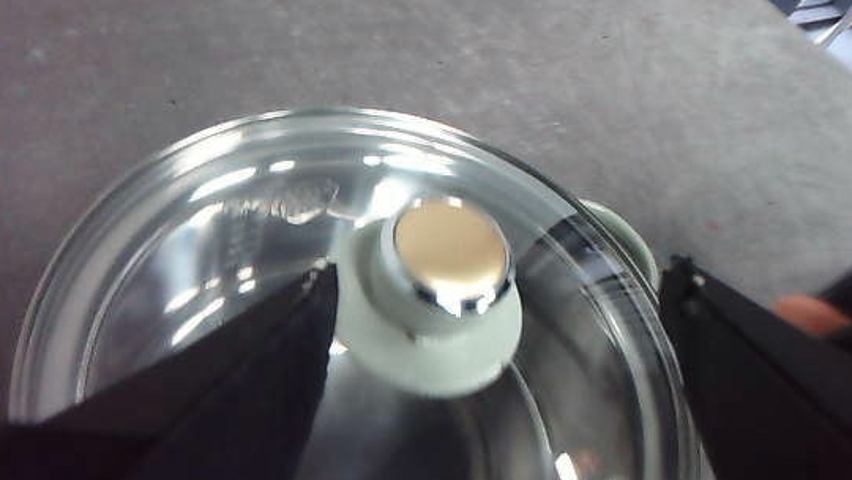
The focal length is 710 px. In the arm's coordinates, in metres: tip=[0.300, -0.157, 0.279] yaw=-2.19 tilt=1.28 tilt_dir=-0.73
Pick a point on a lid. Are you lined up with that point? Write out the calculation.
Lid: pixel (190, 231)
Spot straight below the gripper: below the picture
Error right in the picture ≈ -0.084 m
Error up in the picture ≈ 0.122 m
Picture right, in the arm's axes = (cos(yaw), sin(yaw)) = (cos(-2.19), sin(-2.19)) = (-0.580, -0.814)
Picture up, in the arm's axes = (-sin(yaw), cos(yaw)) = (0.814, -0.580)
Move = error right × picture right + error up × picture up = -0.084 × (-0.580, -0.814) + 0.122 × (0.814, -0.580) = (0.148, -0.002) m
Goal = tip + move = (0.300, -0.157) + (0.148, -0.002) = (0.448, -0.159) m
Distance to move = √(0.148² + (-0.002)²) = 0.148 m
Lined up (within 0.02 m)? 0.148 ≥ 0.02, so no
